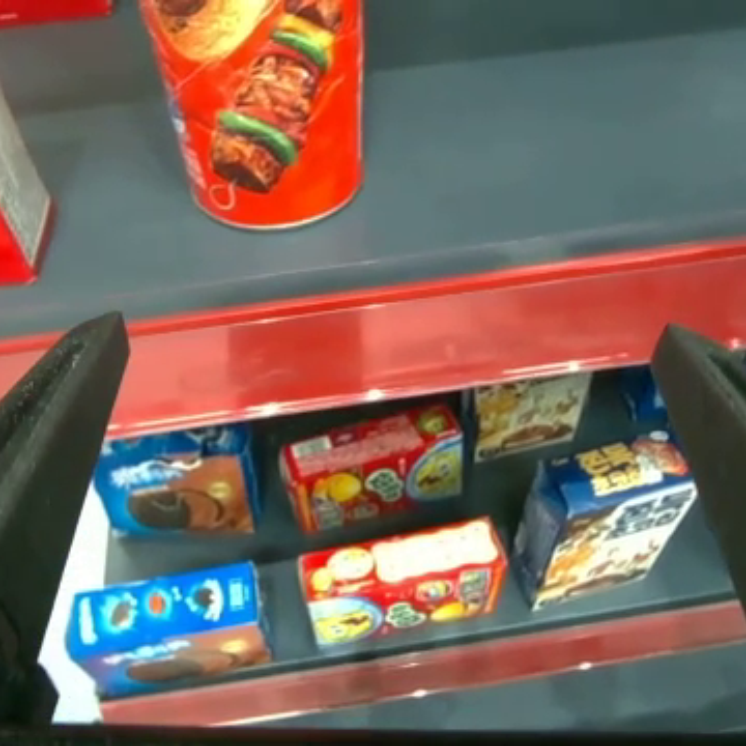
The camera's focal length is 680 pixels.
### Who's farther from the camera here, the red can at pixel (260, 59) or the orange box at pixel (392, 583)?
orange box

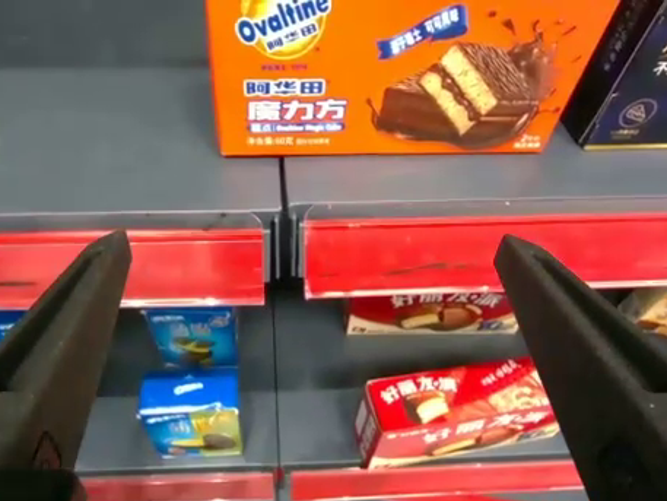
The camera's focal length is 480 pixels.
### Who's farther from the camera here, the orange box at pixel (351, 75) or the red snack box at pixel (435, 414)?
red snack box

